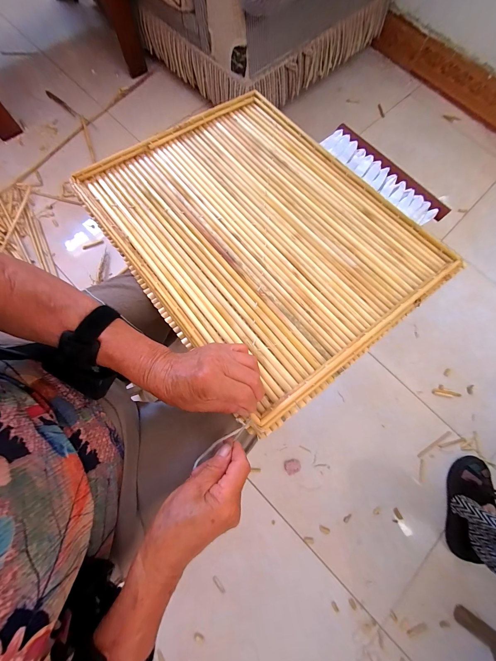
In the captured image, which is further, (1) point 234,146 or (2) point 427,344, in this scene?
(2) point 427,344

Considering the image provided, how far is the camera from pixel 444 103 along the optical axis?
0.946 metres

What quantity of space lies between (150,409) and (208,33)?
1.057 m

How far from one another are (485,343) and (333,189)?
2.519 ft

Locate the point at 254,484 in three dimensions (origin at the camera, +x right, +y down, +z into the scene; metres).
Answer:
(0.018, 0.398, 0.661)

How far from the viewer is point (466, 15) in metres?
0.800

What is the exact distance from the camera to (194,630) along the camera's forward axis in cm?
57.0

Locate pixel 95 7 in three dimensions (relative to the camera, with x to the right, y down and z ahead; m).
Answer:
(-0.686, -1.448, 1.147)

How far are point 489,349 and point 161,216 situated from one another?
98.4 cm

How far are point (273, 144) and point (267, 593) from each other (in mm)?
941

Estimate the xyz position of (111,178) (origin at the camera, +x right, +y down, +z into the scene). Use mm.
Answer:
(-218, -243, 409)

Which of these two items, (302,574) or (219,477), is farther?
(302,574)

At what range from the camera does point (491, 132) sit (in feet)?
3.026

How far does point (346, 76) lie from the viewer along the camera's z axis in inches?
36.30

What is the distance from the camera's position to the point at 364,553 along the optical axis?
2.029 feet

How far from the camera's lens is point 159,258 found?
1.188 ft

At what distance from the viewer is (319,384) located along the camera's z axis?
30.1cm

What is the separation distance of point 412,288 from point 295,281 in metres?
0.153

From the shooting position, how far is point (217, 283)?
35.4 centimetres

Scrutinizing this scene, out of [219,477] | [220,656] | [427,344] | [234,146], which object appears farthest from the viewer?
[427,344]

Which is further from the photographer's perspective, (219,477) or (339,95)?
(339,95)

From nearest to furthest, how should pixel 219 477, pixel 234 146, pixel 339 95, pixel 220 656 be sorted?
pixel 219 477
pixel 234 146
pixel 220 656
pixel 339 95

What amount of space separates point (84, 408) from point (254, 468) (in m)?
0.507
